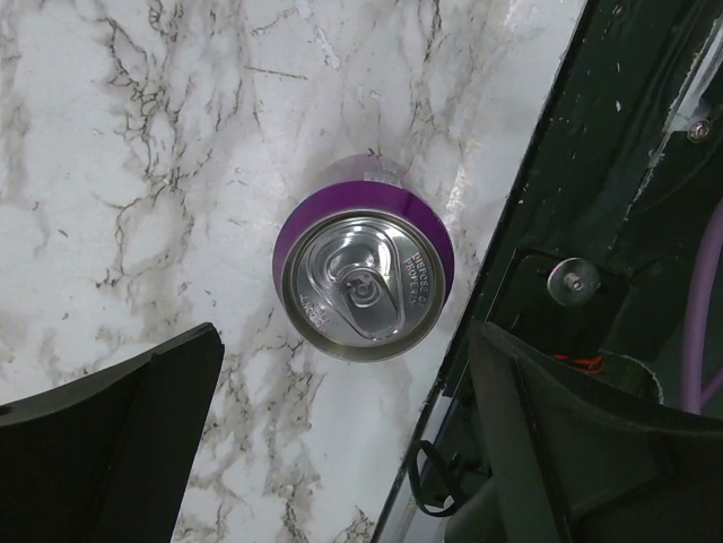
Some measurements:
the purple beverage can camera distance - 6 inches
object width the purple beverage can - 2 inches
